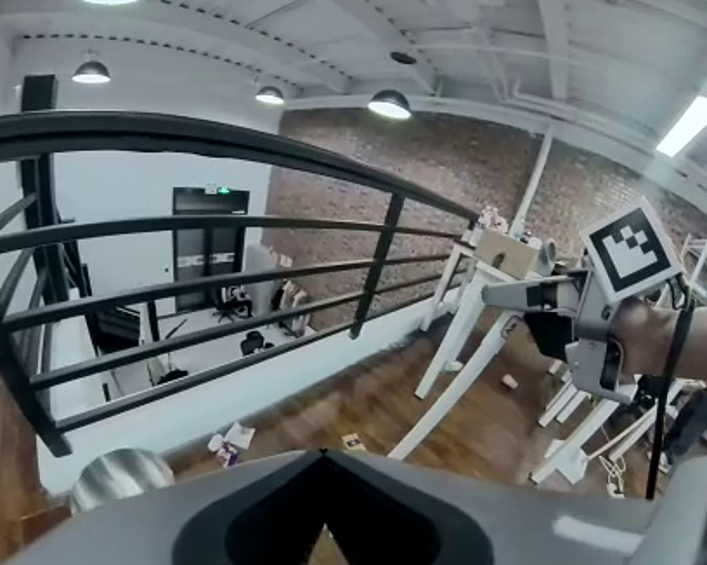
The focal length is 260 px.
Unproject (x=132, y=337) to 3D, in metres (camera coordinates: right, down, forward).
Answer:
(-4.034, 0.886, 3.709)

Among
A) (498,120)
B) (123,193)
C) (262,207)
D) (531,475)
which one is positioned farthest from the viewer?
(262,207)

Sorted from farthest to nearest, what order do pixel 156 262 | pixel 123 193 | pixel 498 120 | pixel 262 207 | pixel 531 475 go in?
pixel 262 207
pixel 156 262
pixel 123 193
pixel 498 120
pixel 531 475

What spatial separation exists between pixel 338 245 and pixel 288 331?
8.550ft

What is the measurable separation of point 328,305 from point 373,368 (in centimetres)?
54.3

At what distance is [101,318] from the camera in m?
3.535

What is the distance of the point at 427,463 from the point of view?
930 mm

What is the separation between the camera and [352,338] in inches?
58.35

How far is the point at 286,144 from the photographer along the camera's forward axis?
65.9 centimetres

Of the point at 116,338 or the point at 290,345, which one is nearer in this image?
the point at 290,345

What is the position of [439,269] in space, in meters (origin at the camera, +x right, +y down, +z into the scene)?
(1.371, -0.224, 4.187)

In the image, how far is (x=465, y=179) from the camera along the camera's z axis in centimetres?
379.1

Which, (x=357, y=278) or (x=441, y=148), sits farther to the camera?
(x=357, y=278)

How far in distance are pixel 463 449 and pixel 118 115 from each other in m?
1.619

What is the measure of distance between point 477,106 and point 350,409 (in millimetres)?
4266

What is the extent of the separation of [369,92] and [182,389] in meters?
5.639

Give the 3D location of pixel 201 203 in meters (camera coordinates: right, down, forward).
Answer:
(-3.386, -1.913, 5.353)

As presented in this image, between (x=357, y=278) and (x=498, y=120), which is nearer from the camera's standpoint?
(x=498, y=120)

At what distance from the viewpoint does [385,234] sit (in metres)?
1.289

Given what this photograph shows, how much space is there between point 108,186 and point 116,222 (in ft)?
17.528

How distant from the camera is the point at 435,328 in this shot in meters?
2.219

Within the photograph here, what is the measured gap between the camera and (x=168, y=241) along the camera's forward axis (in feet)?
16.330

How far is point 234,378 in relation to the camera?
919 mm
